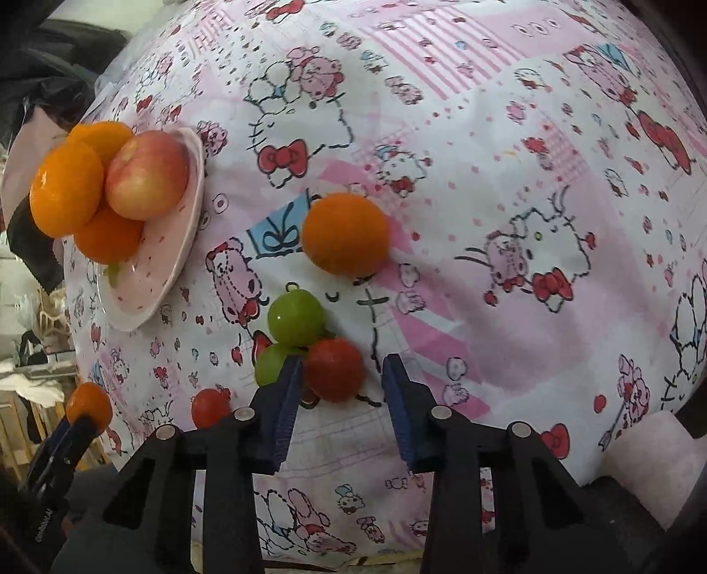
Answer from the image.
Find the distance between the red tomato at (335, 370) and the camera.

4.9 in

Looking at this photo, what's the depth of the point at (379, 294)?

5.7 in

From this vantage point, how far off is the point at (301, 344)?

5.5 in

How far into the scene is the point at (252, 224), counting from the camera?

6.9 in

The point at (301, 344) to the point at (379, 294), how far?

1.9 in

How far off is the point at (492, 226) from whoever took this picture?

4.6 in

need distance the red tomato at (335, 370) to the point at (543, 212)

5.3 in

